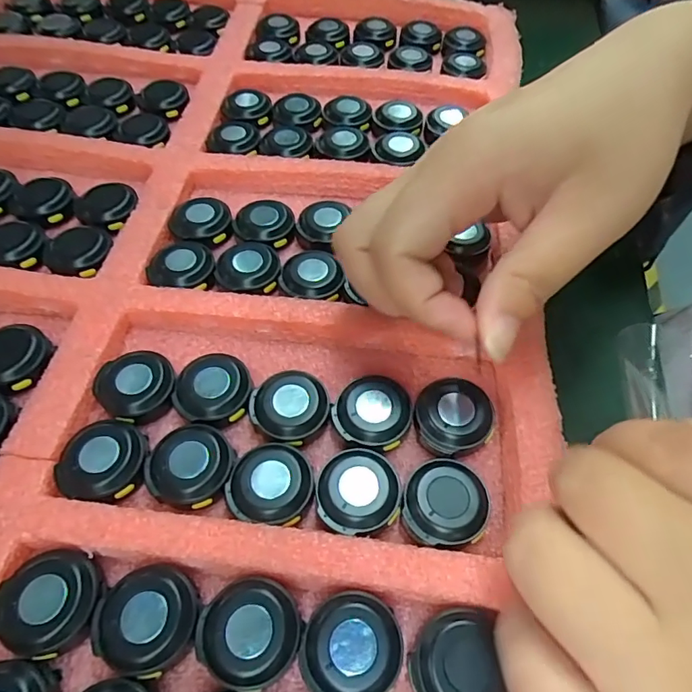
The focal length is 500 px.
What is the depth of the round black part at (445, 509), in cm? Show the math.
Edges: (443, 459), (443, 548)
Real size ≈ 3.2 cm
Size in pixels = 548 − 459 = 89 px
Distance = focal length × real size ÷ size in pixels = 500 × 3.2 ÷ 89 = 18.0 cm
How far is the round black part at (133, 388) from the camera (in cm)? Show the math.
Edges: (92, 387), (173, 387)
Real size ≈ 3.3 cm
Size in pixels = 173 − 92 = 81 px
Distance = focal length × real size ÷ size in pixels = 500 × 3.3 ÷ 81 = 20.4 cm
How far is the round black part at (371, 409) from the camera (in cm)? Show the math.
Edges: (331, 413), (412, 413)
Real size ≈ 3.2 cm
Size in pixels = 412 − 331 = 81 px
Distance = focal length × real size ÷ size in pixels = 500 × 3.2 ÷ 81 = 19.8 cm
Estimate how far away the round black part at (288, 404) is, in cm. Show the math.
Edges: (248, 408), (329, 408)
Real size ≈ 3.2 cm
Size in pixels = 329 − 248 = 81 px
Distance = focal length × real size ÷ size in pixels = 500 × 3.2 ÷ 81 = 19.8 cm
